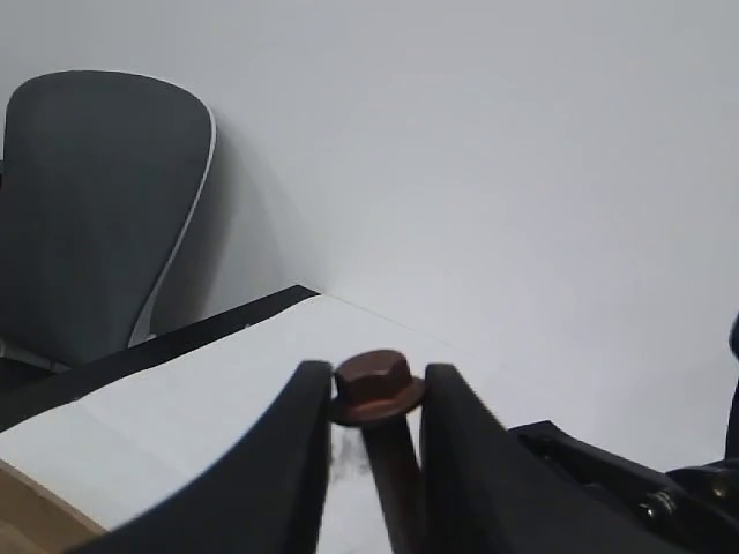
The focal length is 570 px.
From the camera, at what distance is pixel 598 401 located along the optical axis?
2.073 ft

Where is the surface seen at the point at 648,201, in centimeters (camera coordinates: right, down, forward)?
(27.2, -5.0, 56.2)

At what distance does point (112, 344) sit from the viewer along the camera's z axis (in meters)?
0.836

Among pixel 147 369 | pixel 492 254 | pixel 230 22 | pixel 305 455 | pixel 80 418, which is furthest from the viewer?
pixel 230 22

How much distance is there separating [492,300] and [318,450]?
601 millimetres

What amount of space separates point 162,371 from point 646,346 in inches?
19.55

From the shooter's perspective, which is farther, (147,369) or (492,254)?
(492,254)

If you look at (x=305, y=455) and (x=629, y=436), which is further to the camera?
(x=629, y=436)

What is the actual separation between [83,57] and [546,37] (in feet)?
2.551

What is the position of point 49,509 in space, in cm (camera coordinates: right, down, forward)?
(-20.3, 16.3, 36.4)

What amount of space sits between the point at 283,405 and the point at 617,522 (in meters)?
0.052

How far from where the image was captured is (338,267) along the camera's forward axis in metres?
0.796

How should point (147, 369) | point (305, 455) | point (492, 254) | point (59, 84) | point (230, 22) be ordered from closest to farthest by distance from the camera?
point (305, 455)
point (147, 369)
point (492, 254)
point (230, 22)
point (59, 84)

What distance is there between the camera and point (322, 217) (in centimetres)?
79.2

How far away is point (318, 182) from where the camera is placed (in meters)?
0.784

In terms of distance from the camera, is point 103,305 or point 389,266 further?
point 103,305

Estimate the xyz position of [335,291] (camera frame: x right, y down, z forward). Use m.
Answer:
(-0.050, 0.055, 0.807)

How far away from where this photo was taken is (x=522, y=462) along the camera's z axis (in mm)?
80

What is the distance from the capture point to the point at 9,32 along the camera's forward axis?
1064 millimetres

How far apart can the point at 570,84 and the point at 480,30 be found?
115 mm

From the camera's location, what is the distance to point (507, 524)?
0.211 ft

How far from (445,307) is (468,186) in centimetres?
15.7

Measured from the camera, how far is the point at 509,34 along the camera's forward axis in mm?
599
